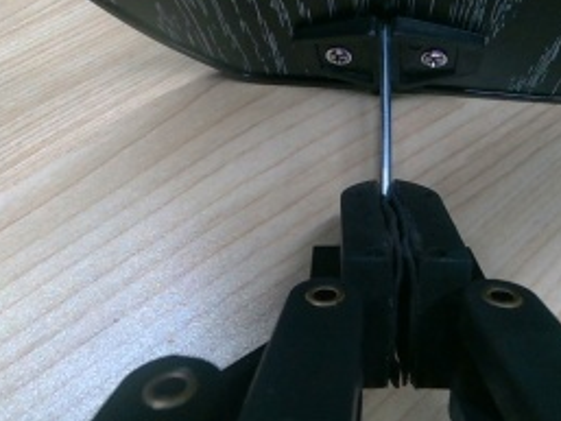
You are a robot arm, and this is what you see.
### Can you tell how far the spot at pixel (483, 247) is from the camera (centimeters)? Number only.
10.8

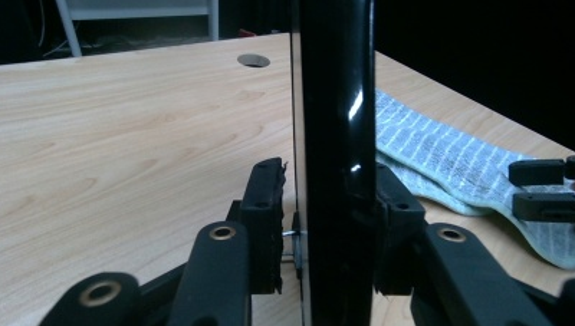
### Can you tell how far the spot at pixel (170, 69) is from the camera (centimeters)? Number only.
41.4

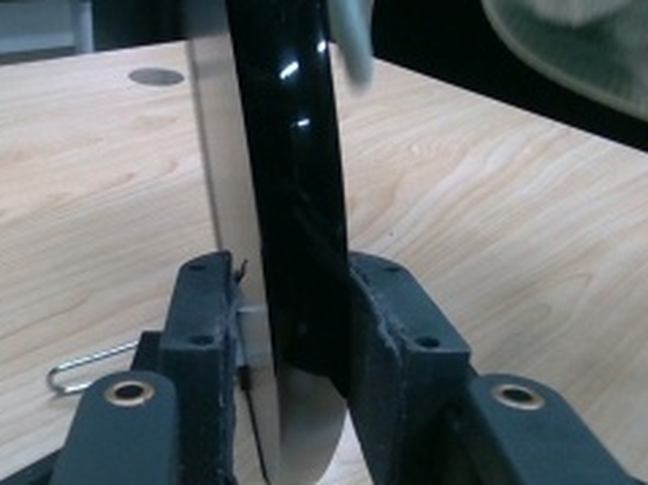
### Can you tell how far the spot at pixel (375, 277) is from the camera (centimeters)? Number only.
9.4

